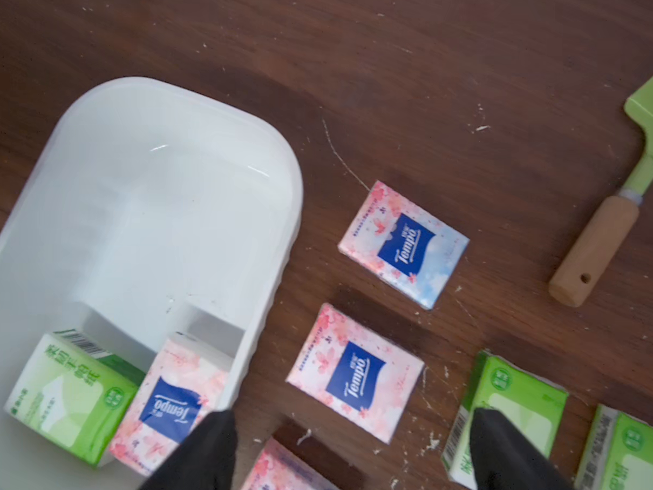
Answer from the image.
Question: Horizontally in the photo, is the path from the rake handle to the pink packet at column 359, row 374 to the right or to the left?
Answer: left

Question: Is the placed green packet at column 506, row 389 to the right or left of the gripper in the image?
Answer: right

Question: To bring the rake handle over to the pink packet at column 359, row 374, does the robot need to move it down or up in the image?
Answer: down

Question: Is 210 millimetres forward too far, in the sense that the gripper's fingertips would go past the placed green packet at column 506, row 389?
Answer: yes

